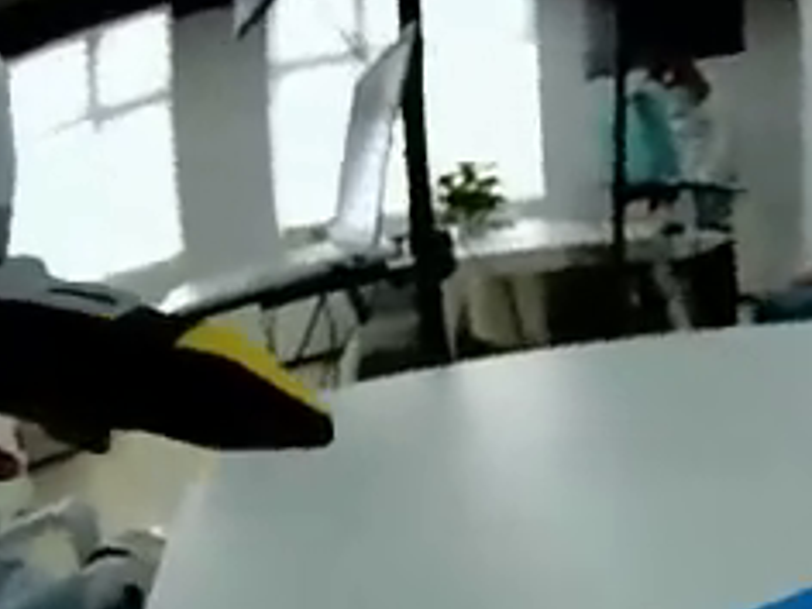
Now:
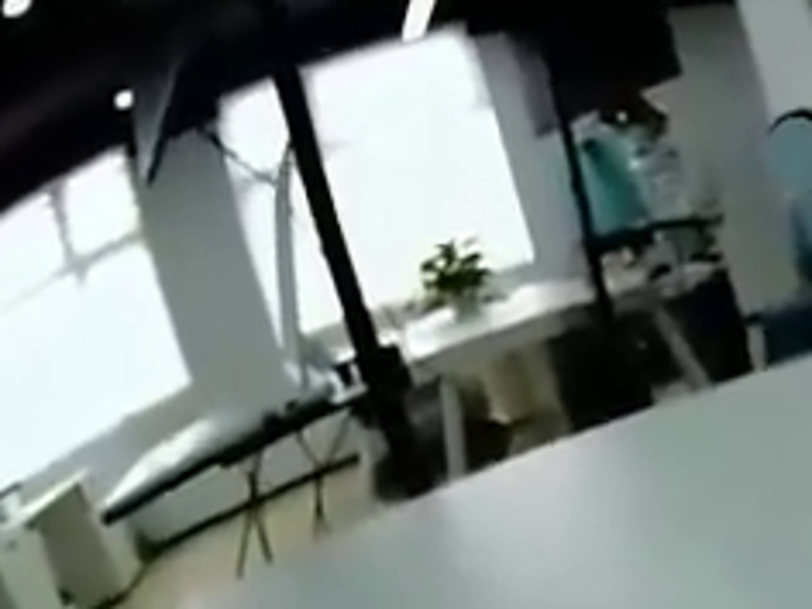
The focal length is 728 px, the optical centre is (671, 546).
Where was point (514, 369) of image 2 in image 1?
[503, 295]
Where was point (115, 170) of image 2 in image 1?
[157, 27]
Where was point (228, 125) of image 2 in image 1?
[279, 6]
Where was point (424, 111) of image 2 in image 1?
[471, 32]
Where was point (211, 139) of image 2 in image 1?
[259, 16]
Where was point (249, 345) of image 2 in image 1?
[249, 225]
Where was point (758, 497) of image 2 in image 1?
[785, 413]
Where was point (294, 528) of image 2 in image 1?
hidden
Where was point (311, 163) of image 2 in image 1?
[413, 50]
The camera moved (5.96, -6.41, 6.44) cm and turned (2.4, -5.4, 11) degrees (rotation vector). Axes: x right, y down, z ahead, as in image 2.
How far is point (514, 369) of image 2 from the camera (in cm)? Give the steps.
Same point in image 1: (503, 295)
Lens distortion: too large to triangulate
Depth ≈ 287.6 cm
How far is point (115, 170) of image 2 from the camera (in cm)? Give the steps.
Same point in image 1: (157, 27)
Lens distortion: too large to triangulate
Depth ≈ 280.7 cm
